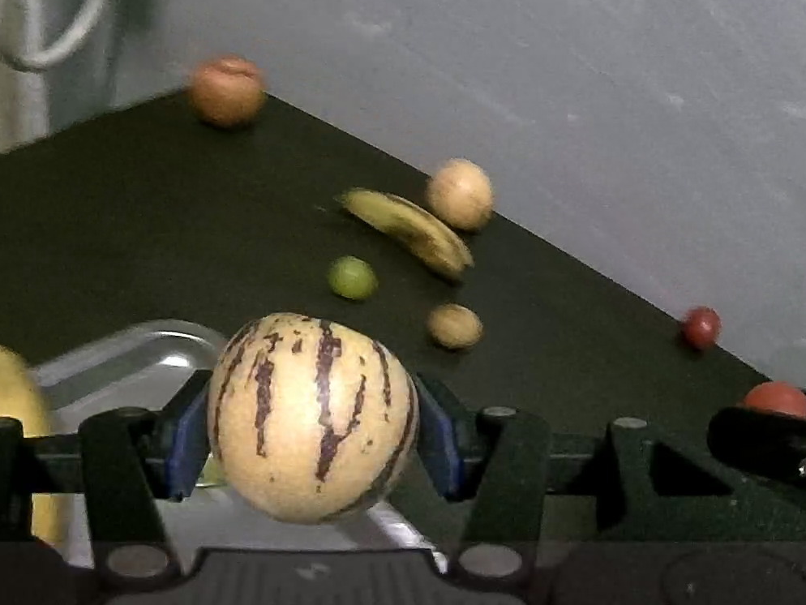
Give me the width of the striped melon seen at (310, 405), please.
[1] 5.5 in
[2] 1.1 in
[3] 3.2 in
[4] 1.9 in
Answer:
[4] 1.9 in
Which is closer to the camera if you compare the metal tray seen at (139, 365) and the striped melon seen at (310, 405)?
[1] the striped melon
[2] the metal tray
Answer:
[1] the striped melon
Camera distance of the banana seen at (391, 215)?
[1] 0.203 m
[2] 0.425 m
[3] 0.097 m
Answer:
[2] 0.425 m
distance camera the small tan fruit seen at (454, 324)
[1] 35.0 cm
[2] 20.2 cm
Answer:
[1] 35.0 cm
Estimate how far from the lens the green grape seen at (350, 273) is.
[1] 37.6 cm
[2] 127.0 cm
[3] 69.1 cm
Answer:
[1] 37.6 cm
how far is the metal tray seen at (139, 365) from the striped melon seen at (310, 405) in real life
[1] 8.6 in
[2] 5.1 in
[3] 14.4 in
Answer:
[1] 8.6 in
